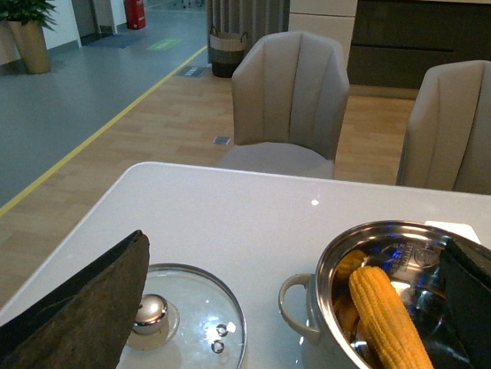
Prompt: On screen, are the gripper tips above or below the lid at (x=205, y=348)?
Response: In the photo, the gripper tips are above the lid at (x=205, y=348).

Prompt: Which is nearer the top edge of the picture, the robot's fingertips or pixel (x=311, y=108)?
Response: Pixel (x=311, y=108) is nearer the top of the picture than the robot's fingertips.

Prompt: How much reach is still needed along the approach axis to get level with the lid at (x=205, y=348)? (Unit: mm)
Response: 196 millimeters or so.

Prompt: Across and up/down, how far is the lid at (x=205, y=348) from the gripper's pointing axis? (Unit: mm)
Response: It's 78 millimeters to the left and 343 millimeters down in the gripper's frame.

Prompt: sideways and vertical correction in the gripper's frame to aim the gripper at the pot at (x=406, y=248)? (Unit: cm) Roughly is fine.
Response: In the tool frame, pointing the fingers straight at the pot at (x=406, y=248) calls for a shift of 17 centimeters to the right and 23 centimeters down.

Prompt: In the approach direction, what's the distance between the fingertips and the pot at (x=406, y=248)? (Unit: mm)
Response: 254 millimeters in the pointing direction.

